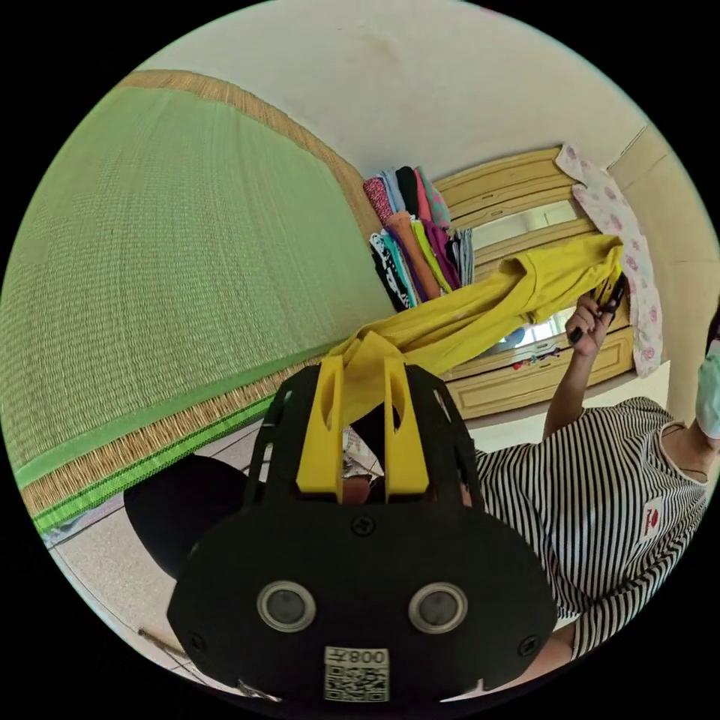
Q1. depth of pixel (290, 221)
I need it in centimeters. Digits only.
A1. 39.1

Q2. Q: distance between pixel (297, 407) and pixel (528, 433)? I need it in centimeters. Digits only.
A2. 193.8

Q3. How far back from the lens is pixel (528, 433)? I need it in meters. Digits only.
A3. 1.354

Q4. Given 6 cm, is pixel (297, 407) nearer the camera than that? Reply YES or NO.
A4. NO.

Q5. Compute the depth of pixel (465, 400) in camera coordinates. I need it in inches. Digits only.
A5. 64.7

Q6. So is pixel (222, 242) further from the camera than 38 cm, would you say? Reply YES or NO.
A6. NO.

